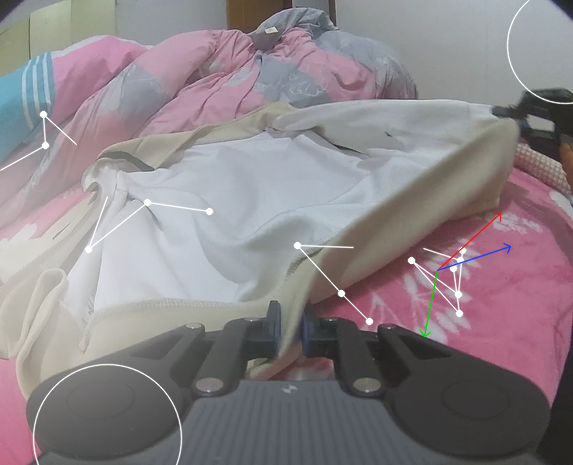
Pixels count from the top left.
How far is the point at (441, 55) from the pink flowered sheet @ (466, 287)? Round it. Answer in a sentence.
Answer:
In the real scene, the point at (441, 55) and the pink flowered sheet @ (466, 287) are separated by 67 in, point to point.
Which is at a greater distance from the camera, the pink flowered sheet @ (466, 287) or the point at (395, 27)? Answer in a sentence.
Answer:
Of the pair the pink flowered sheet @ (466, 287) and the point at (395, 27), the one farther out is the point at (395, 27).
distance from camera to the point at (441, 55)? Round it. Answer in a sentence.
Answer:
The camera sees the point at (441, 55) at a depth of 43 in.
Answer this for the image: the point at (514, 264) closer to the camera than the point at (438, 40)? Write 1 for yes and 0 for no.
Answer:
1
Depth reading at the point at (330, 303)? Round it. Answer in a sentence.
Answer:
The z-distance from the camera to the point at (330, 303) is 7 in.
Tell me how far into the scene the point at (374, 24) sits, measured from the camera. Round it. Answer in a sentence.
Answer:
The z-distance from the camera to the point at (374, 24) is 54 in.
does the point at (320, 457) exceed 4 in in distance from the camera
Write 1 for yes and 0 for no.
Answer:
0
